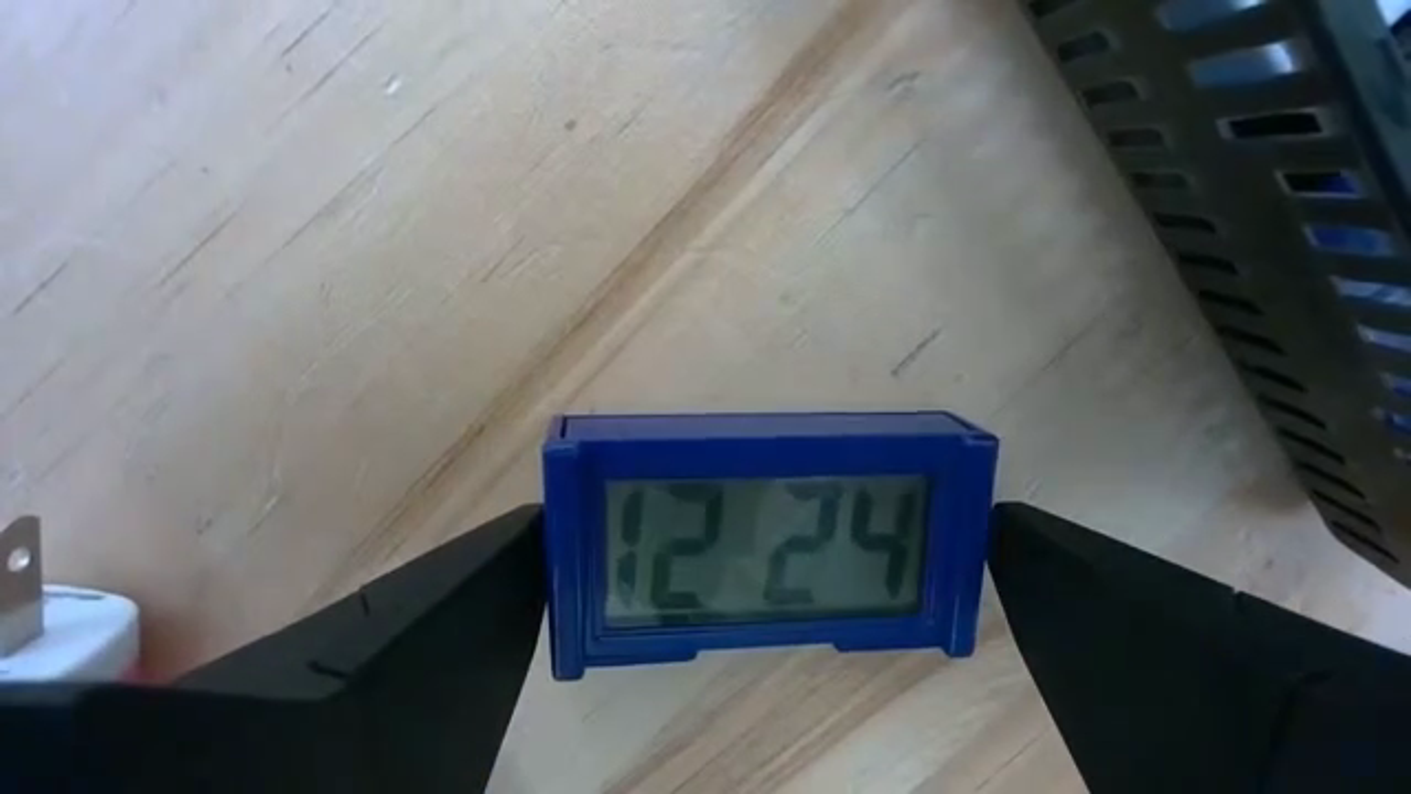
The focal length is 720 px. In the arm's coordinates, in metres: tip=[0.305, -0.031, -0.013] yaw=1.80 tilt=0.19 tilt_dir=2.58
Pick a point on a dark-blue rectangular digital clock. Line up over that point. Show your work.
Dark-blue rectangular digital clock: pixel (757, 530)
Spot straight below the gripper: (778, 527)
Error right in the picture ≈ -0.005 m
Error up in the picture ≈ 0.004 m
Picture right, in the arm's axes = (cos(yaw), sin(yaw)) = (cos(1.80), sin(1.80)) = (-0.227, 0.974)
Picture up, in the arm's axes = (-sin(yaw), cos(yaw)) = (-0.974, -0.227)
Move = error right * picture right + error up * picture up = -0.005 * (-0.227, 0.974) + 0.004 * (-0.974, -0.227) = (-0.003, -0.006) m
Target = tip + move = (0.305, -0.031) + (-0.003, -0.006) = (0.302, -0.037) m
Length of the move = sqrt((-0.003)^2 + (-0.006)^2) = 0.007 m
Already lined up (within 0.02 m)? 0.007 < 0.02, so yes
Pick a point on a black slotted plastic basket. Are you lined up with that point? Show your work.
Black slotted plastic basket: pixel (1242, 91)
Spot straight below the gripper: (778, 527)
Error right in the picture ≈ 0.040 m
Error up in the picture ≈ 0.057 m
Picture right, in the arm's axes = (cos(yaw), sin(yaw)) = (cos(1.80), sin(1.80)) = (-0.227, 0.974)
Picture up, in the arm's axes = (-sin(yaw), cos(yaw)) = (-0.974, -0.227)
Move = error right * picture right + error up * picture up = 0.040 * (-0.227, 0.974) + 0.057 * (-0.974, -0.227) = (-0.065, 0.026) m
Target = tip + move = (0.305, -0.031) + (-0.065, 0.026) = (0.240, -0.005) m
Length of the move = sqrt((-0.065)^2 + 0.026^2) = 0.070 m
Lined up (within 0.02 m)? 0.070 >= 0.02, so no
